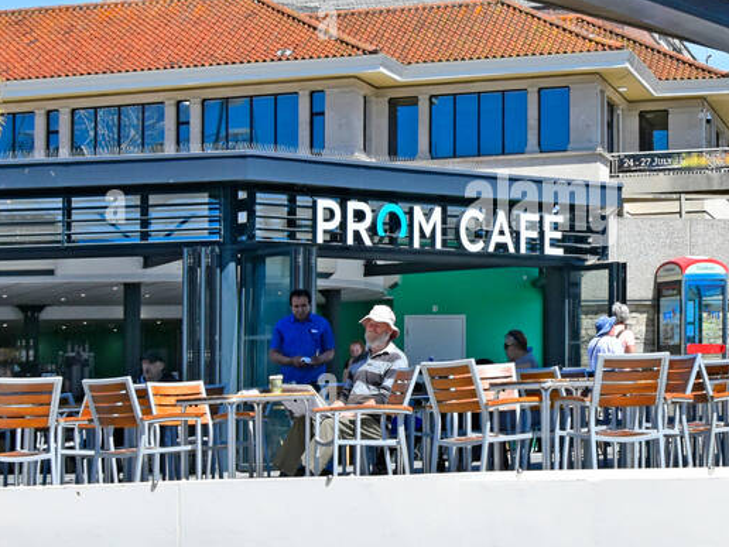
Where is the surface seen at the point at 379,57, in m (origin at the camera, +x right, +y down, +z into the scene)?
(0.38, -5.30, 38.61)

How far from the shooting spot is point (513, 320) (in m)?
24.5

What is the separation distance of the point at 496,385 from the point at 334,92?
1203 inches

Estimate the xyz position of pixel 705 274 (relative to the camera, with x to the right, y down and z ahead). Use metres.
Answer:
(6.64, 0.03, 30.05)

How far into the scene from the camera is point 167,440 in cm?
1315

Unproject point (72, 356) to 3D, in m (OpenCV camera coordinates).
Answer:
(-3.79, 1.09, 21.06)

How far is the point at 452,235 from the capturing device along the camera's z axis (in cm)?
2097

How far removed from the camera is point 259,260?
18.3 meters

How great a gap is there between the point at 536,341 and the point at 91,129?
21087 mm

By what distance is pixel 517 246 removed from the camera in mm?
22582

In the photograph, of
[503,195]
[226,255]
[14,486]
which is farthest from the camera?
[503,195]

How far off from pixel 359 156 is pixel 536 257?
55.6 ft

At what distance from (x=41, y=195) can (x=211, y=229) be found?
221cm

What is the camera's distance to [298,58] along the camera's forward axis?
3934 centimetres

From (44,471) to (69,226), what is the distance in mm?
6054

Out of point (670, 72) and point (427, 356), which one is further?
point (670, 72)

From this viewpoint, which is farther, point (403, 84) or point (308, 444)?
point (403, 84)

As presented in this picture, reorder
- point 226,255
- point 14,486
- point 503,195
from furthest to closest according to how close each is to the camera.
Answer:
1. point 503,195
2. point 226,255
3. point 14,486

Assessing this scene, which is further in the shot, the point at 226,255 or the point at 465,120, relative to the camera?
the point at 465,120

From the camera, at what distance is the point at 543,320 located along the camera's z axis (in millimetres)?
24201

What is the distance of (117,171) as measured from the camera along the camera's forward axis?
18081 millimetres

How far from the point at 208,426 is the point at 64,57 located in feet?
107

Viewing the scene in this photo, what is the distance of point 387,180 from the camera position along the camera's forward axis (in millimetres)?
19780
